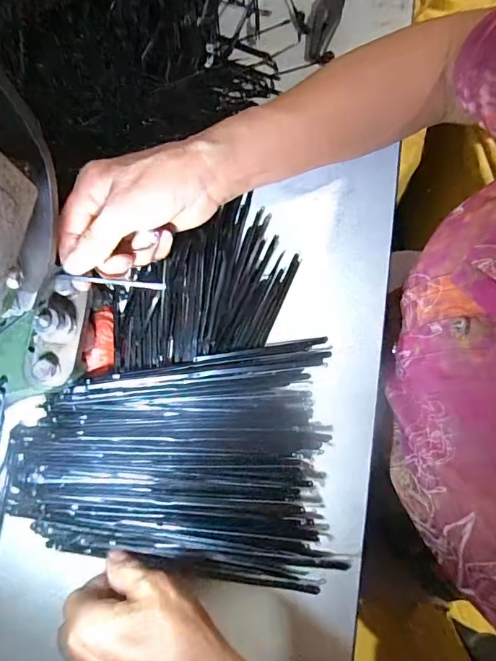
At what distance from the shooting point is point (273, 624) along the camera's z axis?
0.324 metres

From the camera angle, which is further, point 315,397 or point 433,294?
point 315,397

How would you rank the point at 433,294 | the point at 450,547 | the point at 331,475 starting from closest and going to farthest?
1. the point at 450,547
2. the point at 433,294
3. the point at 331,475

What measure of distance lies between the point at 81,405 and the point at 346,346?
20.1cm

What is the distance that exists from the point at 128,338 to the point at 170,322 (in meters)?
0.036

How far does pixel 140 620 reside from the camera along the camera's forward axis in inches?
9.32

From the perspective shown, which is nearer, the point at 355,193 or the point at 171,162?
the point at 171,162

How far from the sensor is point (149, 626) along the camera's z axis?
0.770 feet

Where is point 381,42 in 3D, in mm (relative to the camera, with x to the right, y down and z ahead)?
(96, -206, 309)

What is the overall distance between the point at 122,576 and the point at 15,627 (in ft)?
0.454

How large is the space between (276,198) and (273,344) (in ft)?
0.416

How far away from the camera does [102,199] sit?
0.285 m

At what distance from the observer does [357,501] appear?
0.312 m

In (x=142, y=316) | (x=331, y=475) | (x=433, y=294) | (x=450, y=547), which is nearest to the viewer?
(x=450, y=547)

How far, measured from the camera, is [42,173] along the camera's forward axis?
252mm

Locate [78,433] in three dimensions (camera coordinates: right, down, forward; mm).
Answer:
(-117, 71, 311)

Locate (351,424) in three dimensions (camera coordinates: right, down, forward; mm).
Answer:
(77, 70, 326)

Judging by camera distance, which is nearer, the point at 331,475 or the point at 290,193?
the point at 331,475

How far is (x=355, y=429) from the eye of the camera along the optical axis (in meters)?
0.324

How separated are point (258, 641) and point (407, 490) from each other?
0.152m

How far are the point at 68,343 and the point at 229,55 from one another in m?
0.295

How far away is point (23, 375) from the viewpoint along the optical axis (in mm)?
328

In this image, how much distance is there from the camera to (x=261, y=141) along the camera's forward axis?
28.5cm
